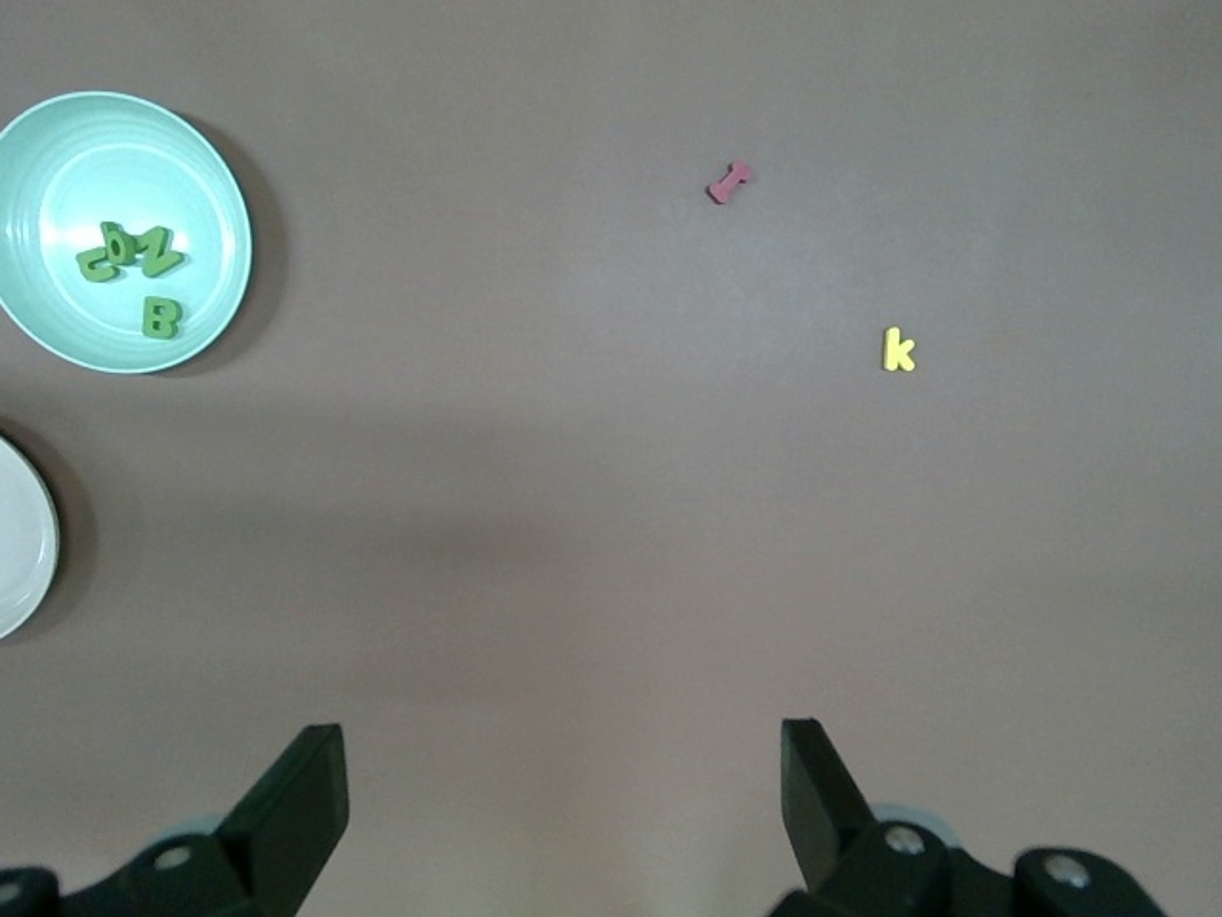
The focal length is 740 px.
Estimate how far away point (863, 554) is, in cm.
61.1
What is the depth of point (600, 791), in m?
0.641
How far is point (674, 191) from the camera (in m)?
0.563
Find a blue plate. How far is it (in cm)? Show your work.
Position in the image: (90, 161)
Edges: (126, 96), (126, 371)
Size in the image = 371 - 96 = 275 px
Actual size: about 19.7 cm
Depth = focal length * actual size / size in the image = 740 * 19.7 / 275 = 53.0 cm
